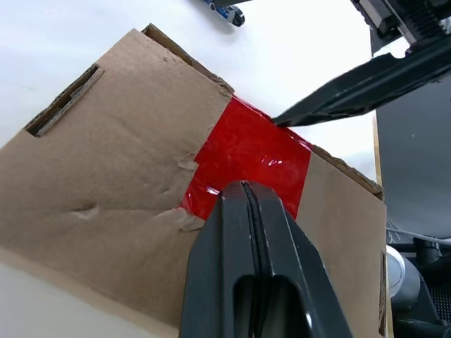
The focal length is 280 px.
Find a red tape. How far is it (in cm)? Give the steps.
Location: (249, 155)
Opposite edges: (200, 147), (299, 203)
Size in pixels = √((299 − 200)² + (203 − 147)²) = 114 px
Actual size ≈ 4.8 cm
Distance from the camera = focal length × actual size ÷ size in pixels = 280 × 4.8 ÷ 114 = 11.8 cm
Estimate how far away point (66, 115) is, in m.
0.083
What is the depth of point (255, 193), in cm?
8.6
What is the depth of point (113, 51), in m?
0.100
